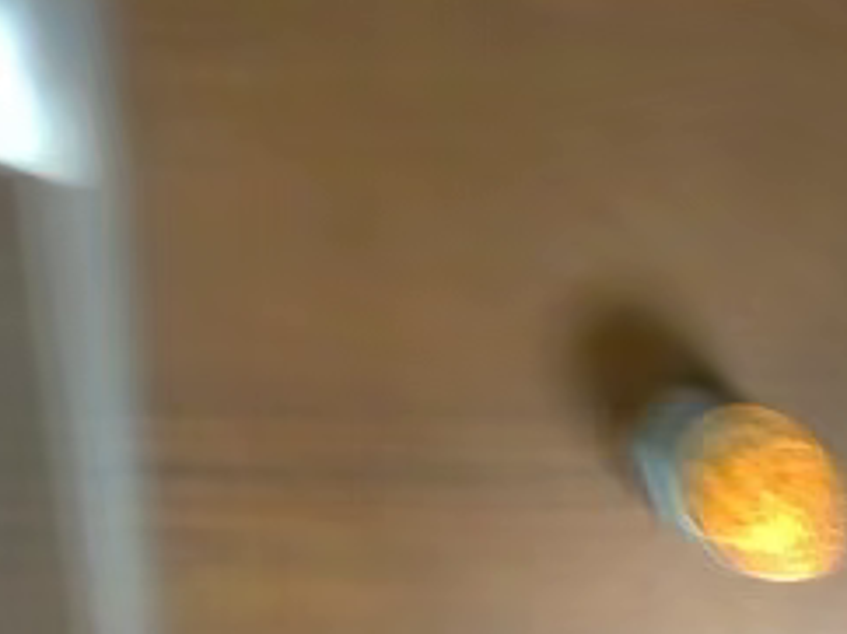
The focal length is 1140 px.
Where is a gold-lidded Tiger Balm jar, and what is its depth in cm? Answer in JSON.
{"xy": [736, 467], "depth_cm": 30.7}
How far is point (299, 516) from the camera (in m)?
0.354
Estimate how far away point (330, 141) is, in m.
0.350
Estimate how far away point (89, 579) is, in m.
0.356
